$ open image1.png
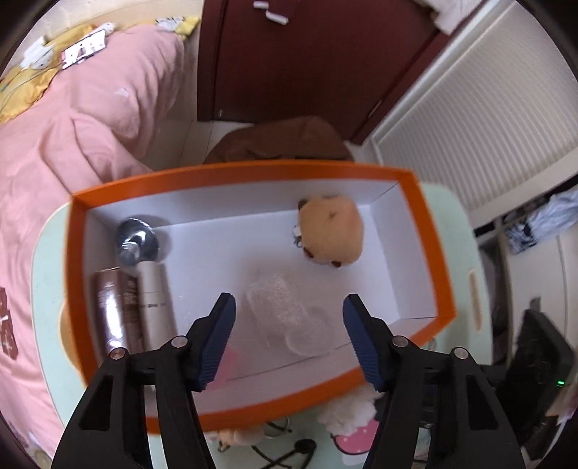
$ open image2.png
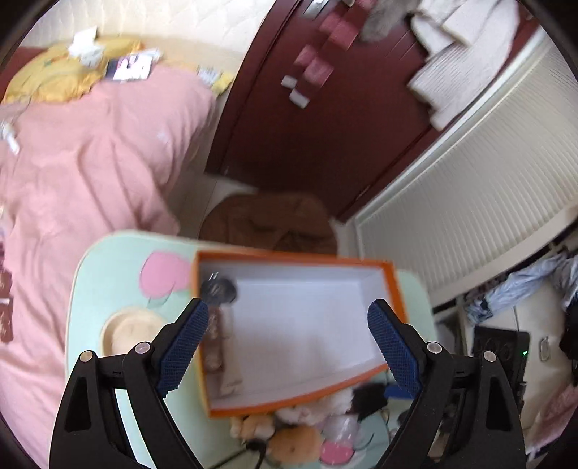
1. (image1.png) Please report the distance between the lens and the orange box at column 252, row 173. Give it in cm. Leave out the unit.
12.7
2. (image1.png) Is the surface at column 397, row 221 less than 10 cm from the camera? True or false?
False.
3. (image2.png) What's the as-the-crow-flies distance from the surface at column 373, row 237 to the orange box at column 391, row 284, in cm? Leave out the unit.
86.5
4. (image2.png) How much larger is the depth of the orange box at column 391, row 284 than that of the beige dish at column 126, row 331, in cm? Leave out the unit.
8.4
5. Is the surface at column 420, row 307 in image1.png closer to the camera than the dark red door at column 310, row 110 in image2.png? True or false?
True.
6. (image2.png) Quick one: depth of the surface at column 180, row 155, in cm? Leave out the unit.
45.4
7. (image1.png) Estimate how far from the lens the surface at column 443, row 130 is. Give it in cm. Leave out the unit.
56.9
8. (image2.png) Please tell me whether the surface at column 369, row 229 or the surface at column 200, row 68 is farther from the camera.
surface at column 369, row 229
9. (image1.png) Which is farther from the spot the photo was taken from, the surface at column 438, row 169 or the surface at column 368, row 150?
surface at column 368, row 150
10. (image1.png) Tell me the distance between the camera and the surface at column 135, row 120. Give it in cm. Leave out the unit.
29.6
